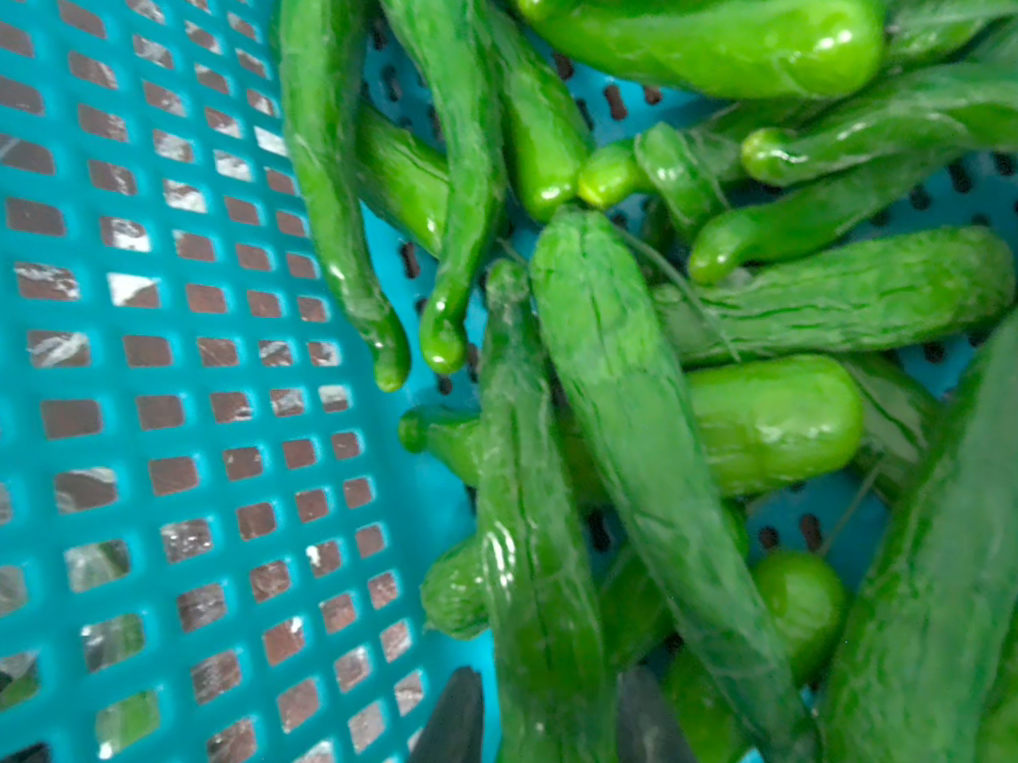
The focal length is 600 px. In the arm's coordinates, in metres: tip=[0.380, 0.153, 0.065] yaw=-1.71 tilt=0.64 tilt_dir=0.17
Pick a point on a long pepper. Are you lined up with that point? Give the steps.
Long pepper: pixel (538, 524)
Where the gripper would land, going straight down: (554, 688)
Offset right in the image: about -0.003 m
Offset up in the image: about 0.025 m
Image right, in the arm's axes = (cos(yaw), sin(yaw)) = (cos(-1.71), sin(-1.71)) = (-0.139, -0.990)
Image up, in the arm's axes = (-sin(yaw), cos(yaw)) = (0.990, -0.139)
Move = offset right * image right + offset up * image up = -0.003 * (-0.139, -0.990) + 0.025 * (0.990, -0.139) = (0.025, -0.001) m
Goal = tip + move = (0.380, 0.153) + (0.025, -0.001) = (0.405, 0.152) m
Length of the move = sqrt(0.025^2 + (-0.001)^2) = 0.025 m
Lined up (within 0.02 m)? 0.025 >= 0.02, so no
